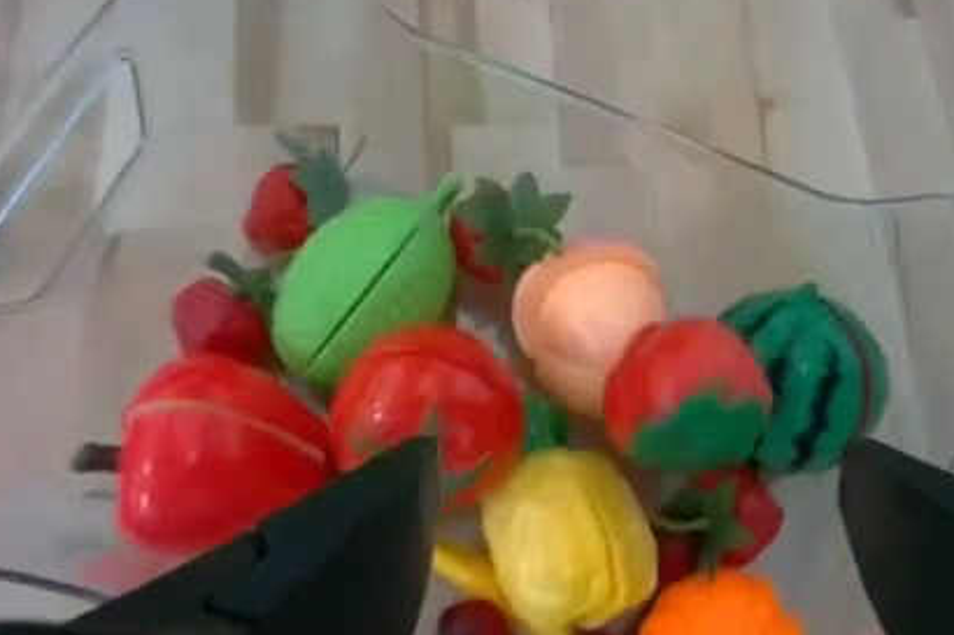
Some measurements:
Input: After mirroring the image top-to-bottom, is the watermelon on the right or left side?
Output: right
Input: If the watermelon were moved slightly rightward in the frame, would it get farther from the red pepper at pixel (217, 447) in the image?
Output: yes
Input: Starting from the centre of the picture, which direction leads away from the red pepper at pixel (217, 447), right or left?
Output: right
